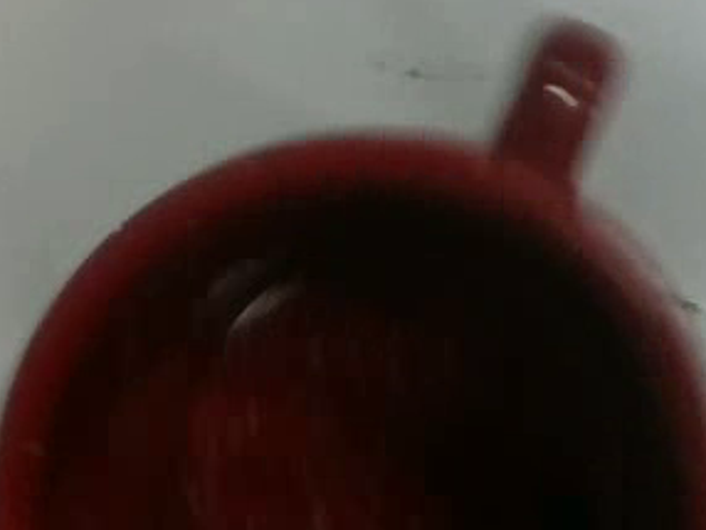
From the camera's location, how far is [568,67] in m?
0.28

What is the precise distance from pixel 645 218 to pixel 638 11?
40mm

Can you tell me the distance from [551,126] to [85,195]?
95 millimetres

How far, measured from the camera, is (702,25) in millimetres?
286

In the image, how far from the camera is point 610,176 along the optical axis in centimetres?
28.8

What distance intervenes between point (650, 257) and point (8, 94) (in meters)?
0.13

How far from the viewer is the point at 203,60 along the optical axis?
300 mm

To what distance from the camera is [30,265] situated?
1.001 ft

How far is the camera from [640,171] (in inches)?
11.32

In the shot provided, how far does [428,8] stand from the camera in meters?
0.29

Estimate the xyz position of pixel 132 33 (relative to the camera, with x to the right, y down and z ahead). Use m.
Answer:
(-0.044, -0.046, 0.302)

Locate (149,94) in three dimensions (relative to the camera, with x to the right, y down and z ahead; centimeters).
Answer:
(-4.1, -3.4, 30.1)

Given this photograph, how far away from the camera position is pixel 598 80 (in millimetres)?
283

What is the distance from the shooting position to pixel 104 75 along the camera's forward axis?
0.30 m

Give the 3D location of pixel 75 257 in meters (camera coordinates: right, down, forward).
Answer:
(-0.056, -0.001, 0.304)
